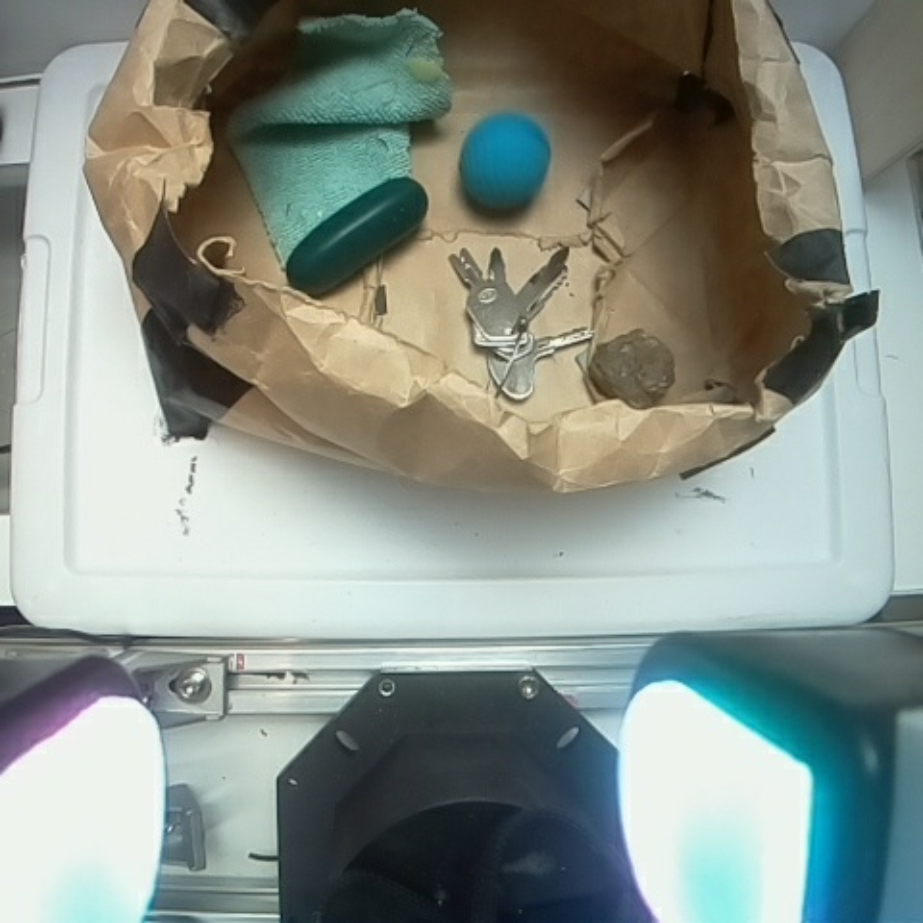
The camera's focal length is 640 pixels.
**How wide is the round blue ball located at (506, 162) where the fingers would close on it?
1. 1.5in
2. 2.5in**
1.

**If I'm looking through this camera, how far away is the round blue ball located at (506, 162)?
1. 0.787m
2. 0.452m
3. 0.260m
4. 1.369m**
3.

